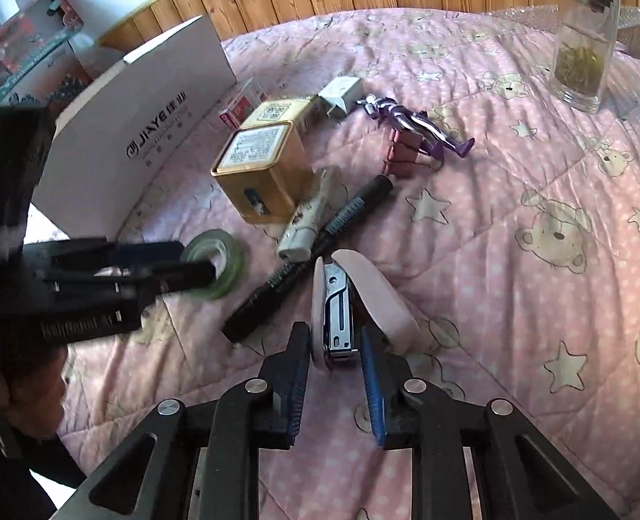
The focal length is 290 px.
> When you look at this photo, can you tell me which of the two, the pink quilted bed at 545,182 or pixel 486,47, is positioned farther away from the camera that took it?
Pixel 486,47.
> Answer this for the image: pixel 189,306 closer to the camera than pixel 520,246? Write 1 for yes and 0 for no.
0
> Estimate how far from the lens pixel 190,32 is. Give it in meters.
Pixel 190,32 sits about 0.242 m away.
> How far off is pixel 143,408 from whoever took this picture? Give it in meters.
Around 0.146 m.
